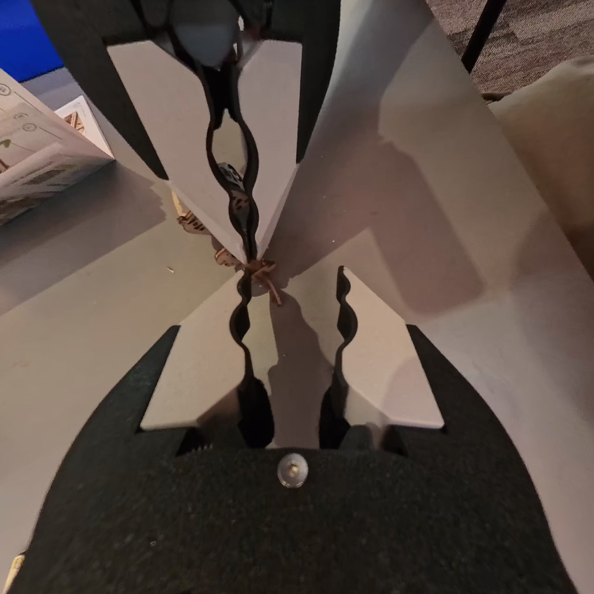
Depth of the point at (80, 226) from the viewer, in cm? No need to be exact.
21 centimeters

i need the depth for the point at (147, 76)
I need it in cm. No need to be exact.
8 centimeters

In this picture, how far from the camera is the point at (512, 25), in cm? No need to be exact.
98 centimeters

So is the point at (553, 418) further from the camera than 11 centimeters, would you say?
yes

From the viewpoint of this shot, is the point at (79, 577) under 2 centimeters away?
no

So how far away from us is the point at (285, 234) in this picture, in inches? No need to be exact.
7 inches

